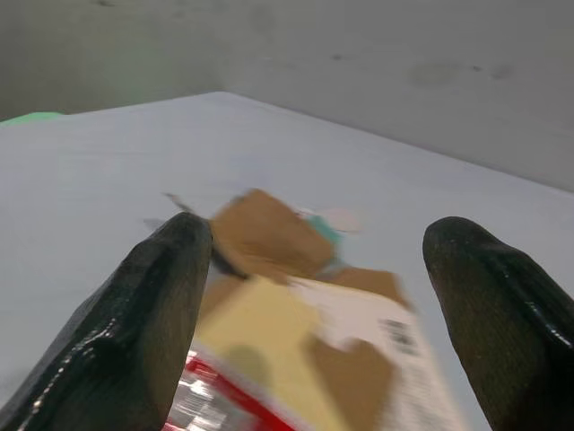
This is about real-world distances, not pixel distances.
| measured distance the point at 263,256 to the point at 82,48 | 94.1 cm |
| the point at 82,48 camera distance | 91.4 cm |
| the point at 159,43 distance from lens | 84.0 cm |
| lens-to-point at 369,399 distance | 15.4 cm |
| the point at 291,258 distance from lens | 25.2 cm |
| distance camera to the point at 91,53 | 90.8 cm |
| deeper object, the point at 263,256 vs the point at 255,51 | The point at 255,51 |
